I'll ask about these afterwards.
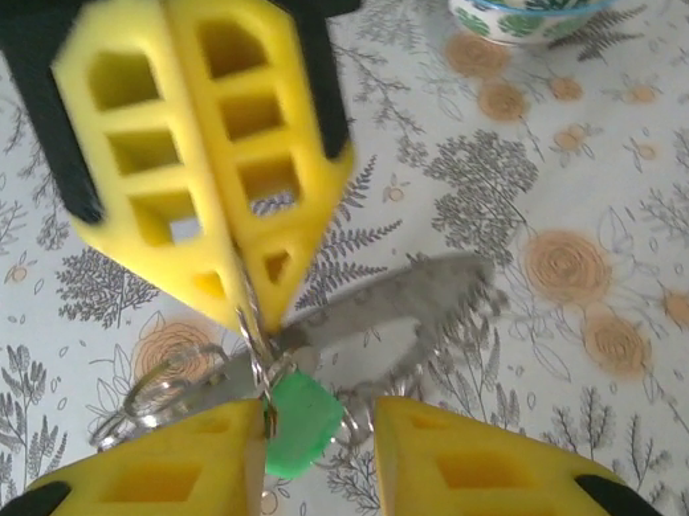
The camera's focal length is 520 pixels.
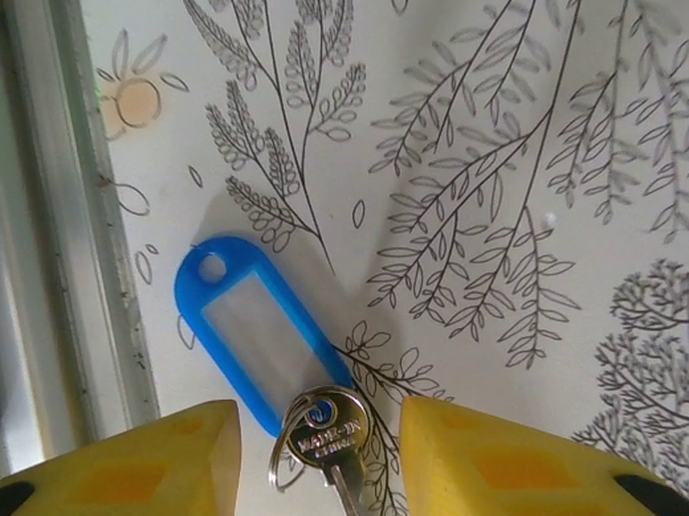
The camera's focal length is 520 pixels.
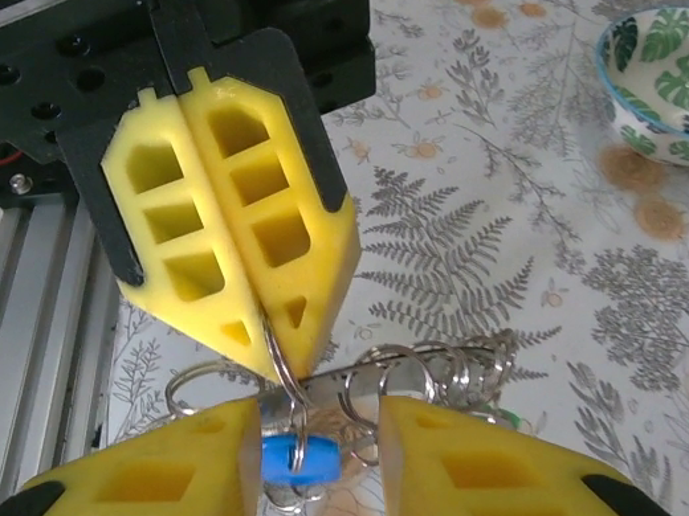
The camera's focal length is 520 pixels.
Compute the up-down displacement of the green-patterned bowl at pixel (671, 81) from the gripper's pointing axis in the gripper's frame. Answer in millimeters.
14 up
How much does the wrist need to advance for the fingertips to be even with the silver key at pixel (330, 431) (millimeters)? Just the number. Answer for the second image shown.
10
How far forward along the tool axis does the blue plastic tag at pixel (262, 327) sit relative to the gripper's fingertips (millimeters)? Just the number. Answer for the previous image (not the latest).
22
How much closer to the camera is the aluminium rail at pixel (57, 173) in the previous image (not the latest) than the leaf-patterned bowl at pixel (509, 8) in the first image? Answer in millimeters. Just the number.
149
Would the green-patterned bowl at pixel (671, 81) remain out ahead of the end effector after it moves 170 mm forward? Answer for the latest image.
Yes
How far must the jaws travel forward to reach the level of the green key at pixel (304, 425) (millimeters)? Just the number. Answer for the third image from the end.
12
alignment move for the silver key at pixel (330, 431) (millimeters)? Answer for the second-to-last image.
2 to the right; 12 down
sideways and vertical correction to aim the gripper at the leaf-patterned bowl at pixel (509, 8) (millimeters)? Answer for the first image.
102 to the right; 61 up
